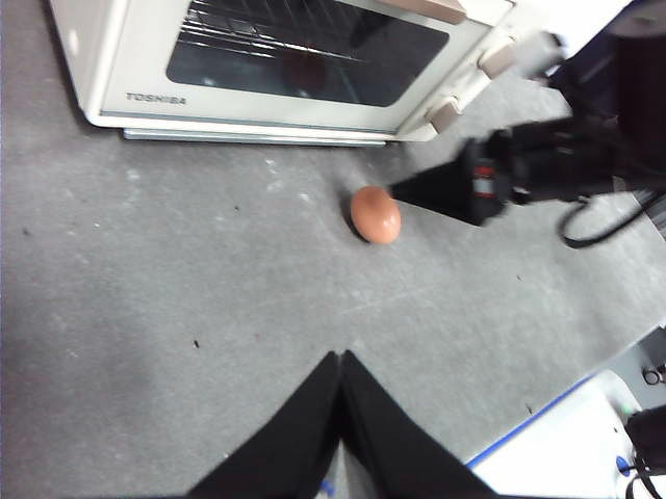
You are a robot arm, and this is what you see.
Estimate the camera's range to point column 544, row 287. 57.7 centimetres
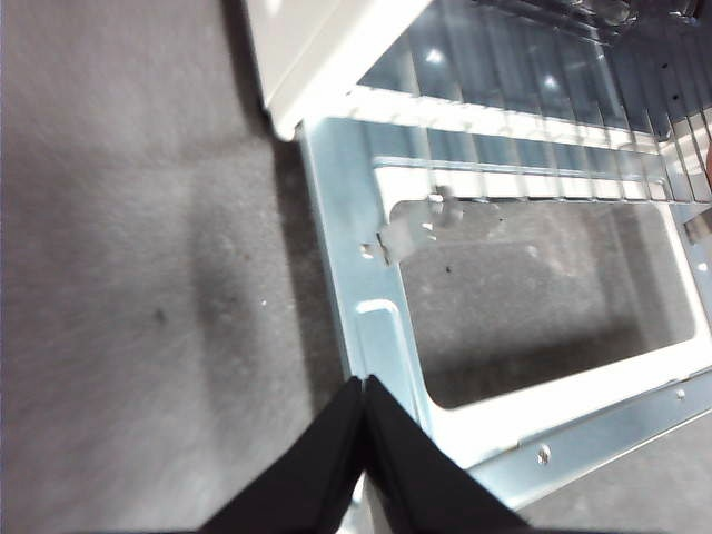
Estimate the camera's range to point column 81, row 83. 19.9 centimetres
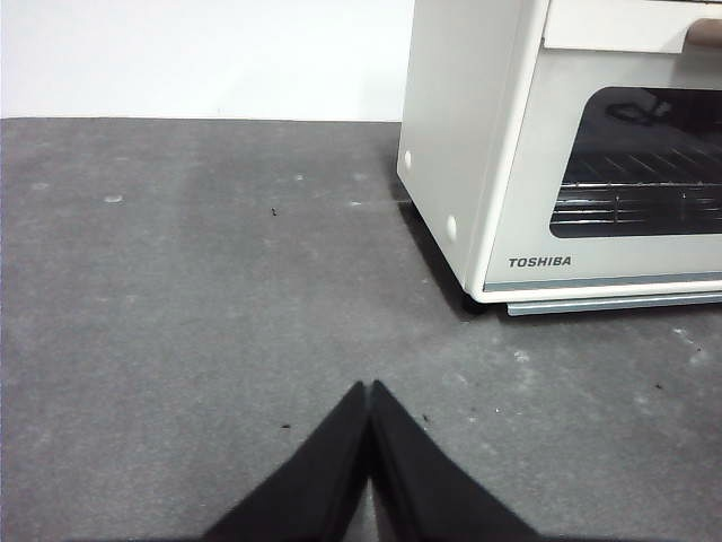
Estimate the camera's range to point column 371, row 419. 10.3 centimetres
